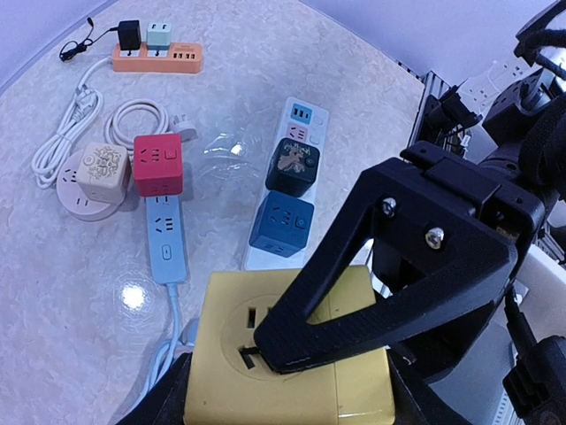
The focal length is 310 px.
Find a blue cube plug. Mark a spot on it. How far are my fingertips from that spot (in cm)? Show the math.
Where the fingertips would meet: at (287, 367), depth ~ 9.4 cm
Blue cube plug: at (284, 219), depth ~ 36.6 cm
Forward = object depth - fingertip depth = 36.6 - 9.4 = 27.2 cm
Right of the fingertips ~ -0.1 cm
Down from the fingertips ~ -4.4 cm
Total distance = sqrt(forward**2 + right**2 + down**2) = sqrt(27.2**2 + (-0.1)**2 + (-4.4)**2) = 27.6 cm
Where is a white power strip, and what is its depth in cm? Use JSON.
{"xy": [256, 258], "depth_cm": 40.4}
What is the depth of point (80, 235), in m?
0.36
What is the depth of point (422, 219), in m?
0.09
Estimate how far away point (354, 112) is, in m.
0.58
